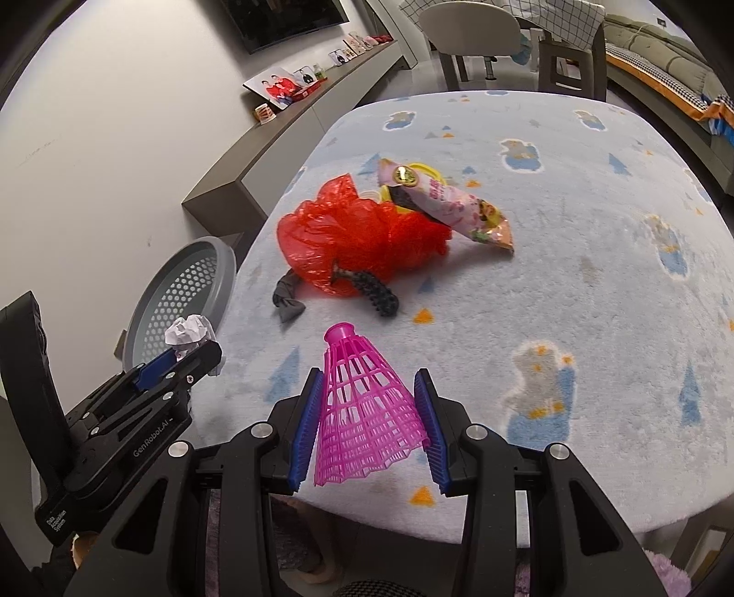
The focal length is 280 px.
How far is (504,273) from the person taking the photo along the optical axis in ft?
0.698

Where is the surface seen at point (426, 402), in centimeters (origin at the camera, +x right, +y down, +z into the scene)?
(2.1, 3.1, 9.5)

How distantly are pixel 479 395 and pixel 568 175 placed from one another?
277mm

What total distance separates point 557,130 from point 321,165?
1.248 feet

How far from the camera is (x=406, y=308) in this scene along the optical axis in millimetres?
227

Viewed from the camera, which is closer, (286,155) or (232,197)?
(232,197)

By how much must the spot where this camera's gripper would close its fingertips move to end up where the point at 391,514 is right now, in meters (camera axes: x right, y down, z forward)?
(0.014, 0.095, 0.022)

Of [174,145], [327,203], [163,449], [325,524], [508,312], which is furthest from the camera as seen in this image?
[174,145]

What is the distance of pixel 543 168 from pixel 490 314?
0.217 meters

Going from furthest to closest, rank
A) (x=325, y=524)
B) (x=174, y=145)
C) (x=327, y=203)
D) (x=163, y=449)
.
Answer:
(x=174, y=145) → (x=325, y=524) → (x=327, y=203) → (x=163, y=449)

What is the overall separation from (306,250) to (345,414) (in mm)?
182

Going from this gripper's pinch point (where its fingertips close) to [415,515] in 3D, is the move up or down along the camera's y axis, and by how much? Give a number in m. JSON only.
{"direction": "down", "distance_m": 0.094}

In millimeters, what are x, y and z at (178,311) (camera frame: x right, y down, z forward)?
(-362, -4, 451)

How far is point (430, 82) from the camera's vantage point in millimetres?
1750

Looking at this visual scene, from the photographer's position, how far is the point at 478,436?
0.073 metres

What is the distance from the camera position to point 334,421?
0.107 m

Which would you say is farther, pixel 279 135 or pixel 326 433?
pixel 279 135

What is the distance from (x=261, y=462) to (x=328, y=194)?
22.7 cm

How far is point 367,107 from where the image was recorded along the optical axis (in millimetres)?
496

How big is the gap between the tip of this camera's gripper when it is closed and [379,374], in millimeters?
16

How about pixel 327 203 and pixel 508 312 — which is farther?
pixel 327 203

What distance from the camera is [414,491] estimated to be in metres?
0.156

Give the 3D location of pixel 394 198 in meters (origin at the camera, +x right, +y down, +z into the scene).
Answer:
(0.019, -0.082, 0.188)

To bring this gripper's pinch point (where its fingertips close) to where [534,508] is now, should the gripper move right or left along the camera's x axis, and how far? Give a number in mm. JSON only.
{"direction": "right", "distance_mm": 48}

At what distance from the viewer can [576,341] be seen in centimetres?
16.5

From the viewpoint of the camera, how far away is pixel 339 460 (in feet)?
0.327

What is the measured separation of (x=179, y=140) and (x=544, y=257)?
112.6 centimetres
